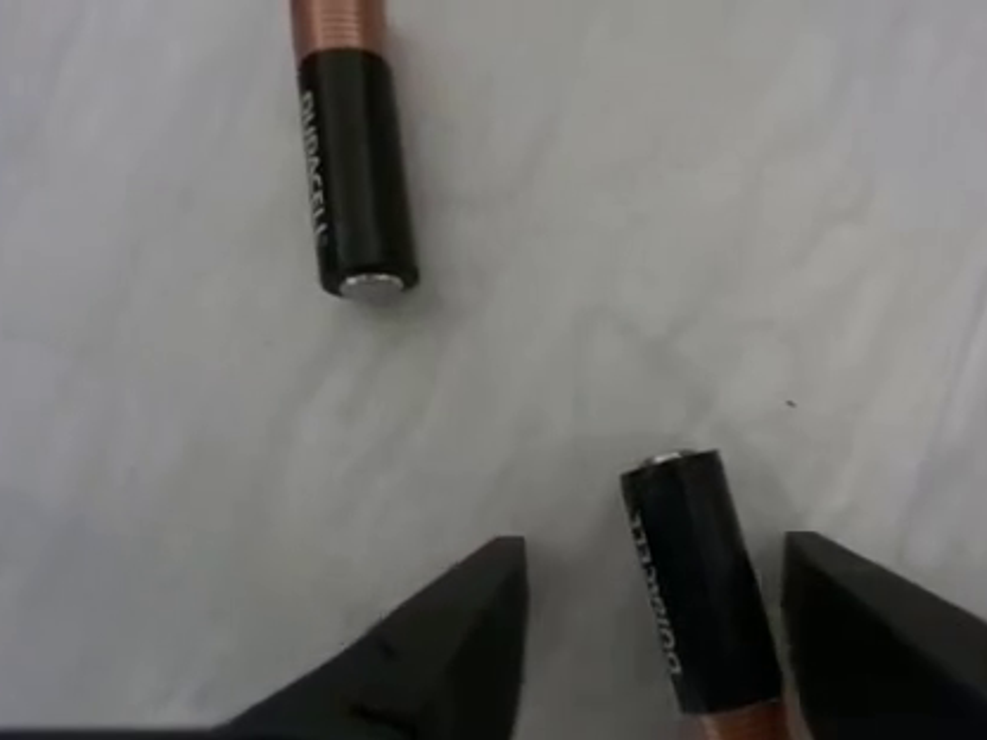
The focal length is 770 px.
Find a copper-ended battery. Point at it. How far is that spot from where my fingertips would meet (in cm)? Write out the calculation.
Where the fingertips would meet: at (648, 568), depth ≈ 11.0 cm
Copper-ended battery: at (684, 525), depth ≈ 9.4 cm
Ahead = object depth − fingertip depth = 9.4 − 11.0 = -1.6 cm
Right of the fingertips ≈ 0.3 cm
Down from the fingertips ≈ -0.8 cm
Distance = √(ahead² + right² + down²) = √((-1.6)² + 0.3² + (-0.8)²) = 1.8 cm
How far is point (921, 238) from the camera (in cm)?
10.7
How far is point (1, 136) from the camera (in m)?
0.112
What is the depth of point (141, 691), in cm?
10.3
